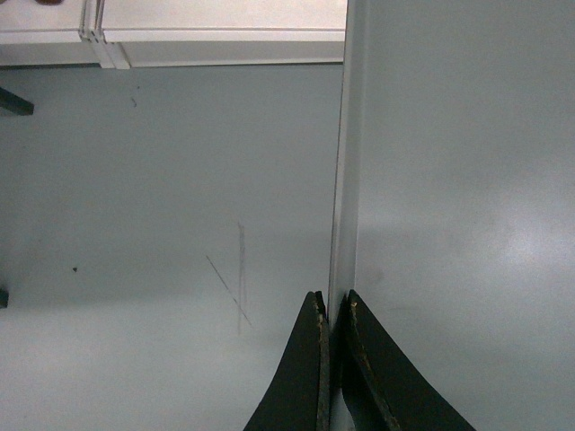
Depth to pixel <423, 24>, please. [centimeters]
12.5 cm.
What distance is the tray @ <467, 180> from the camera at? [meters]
0.113 m.
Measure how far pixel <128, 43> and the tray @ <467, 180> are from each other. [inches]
44.3 in.
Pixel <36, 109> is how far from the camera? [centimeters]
102.4 cm.
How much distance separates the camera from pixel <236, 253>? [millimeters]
942 mm.
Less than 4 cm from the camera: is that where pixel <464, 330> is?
No.
